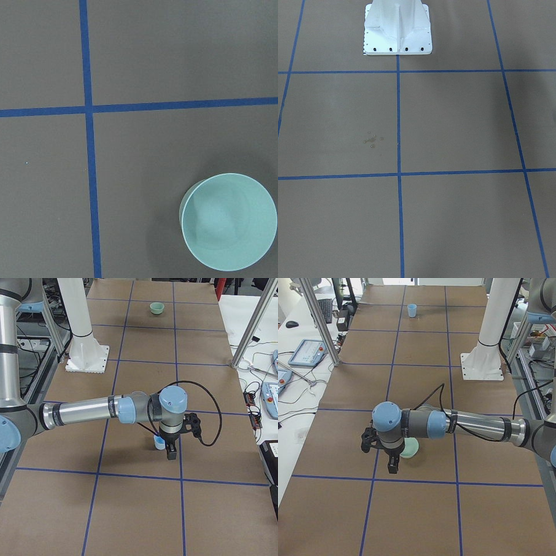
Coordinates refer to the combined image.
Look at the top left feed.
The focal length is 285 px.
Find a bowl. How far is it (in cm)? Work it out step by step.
Position in the image: (228, 220)
Edges: (183, 235), (276, 208)
Span in pixels = √((276 − 183)² + (235 − 208)²) = 97 px
Real span ≈ 12.0 cm
Depth = focal length × real span ÷ span in pixels = 285 × 12.0 ÷ 97 = 35.3 cm
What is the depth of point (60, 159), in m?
0.382
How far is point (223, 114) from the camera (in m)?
0.391
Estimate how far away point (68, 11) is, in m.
0.380
